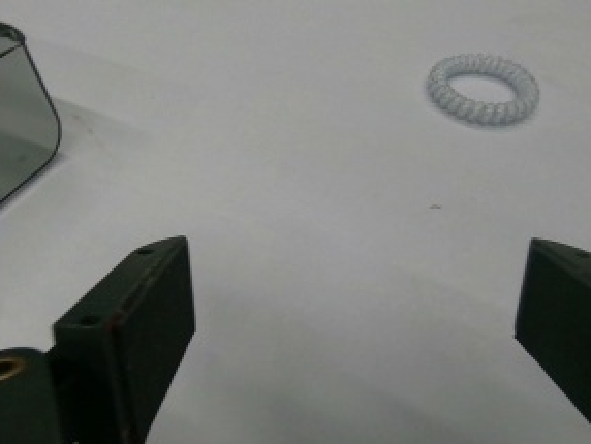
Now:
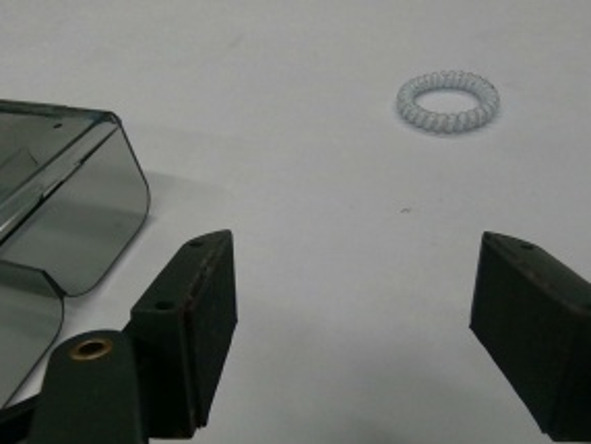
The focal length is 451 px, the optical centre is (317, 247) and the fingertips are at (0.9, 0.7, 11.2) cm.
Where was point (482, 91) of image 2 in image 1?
[521, 82]
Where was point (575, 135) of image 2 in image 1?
out of view
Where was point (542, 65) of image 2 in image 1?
[582, 62]
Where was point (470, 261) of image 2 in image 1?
[511, 265]
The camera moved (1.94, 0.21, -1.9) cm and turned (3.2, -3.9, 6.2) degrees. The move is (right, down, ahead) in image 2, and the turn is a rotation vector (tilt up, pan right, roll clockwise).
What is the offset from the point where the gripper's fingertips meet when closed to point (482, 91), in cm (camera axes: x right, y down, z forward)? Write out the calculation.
Same point in image 1: (521, 82)
Lens distortion: small
Corrected for the turn = (521, 82) rotated by (-3.2, 3.9, -6.2) degrees = (536, 82)
Parallax in x = 536 - 482 = 54 px
Pixels from centre = 536 - 317 = 219 px
Depth = (focal length * move right - pixels from centre * move ahead) / parallax = (451 * 1.94 - 219 * (-1.9)) / 54 = (874.94 - (-416.1)) / 54 = 1291.04 / 54 = 23.9 cm
Right of the camera = (x - centre x) * depth / focal length = (482 - 317) * 23.9 / 451 = 8.7 cm
Down from the camera = (y - centre y) * depth / focal length = (91 - 247) * 23.9 / 451 = -8.3 cm
From the fingertips = (right, down, depth) - fingertips = (8.7, -8.3, 23.9) - (0.9, 0.7, 11.2) = (7.8, -9.0, 12.7) cm
Between the fingers? no
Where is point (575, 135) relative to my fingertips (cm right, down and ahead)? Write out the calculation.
Same point in image 1: out of view, so can't triangulate
Estimated depth ~ 21.3 cm
Right of the camera ~ 12.3 cm
Down from the camera ~ -5.4 cm
From the fingertips = (right, down, depth) - fingertips = (12.3, -5.4, 21.3) - (0.9, 0.7, 11.2) = (11.4, -6.1, 10.1) cm
Between the fingers? no
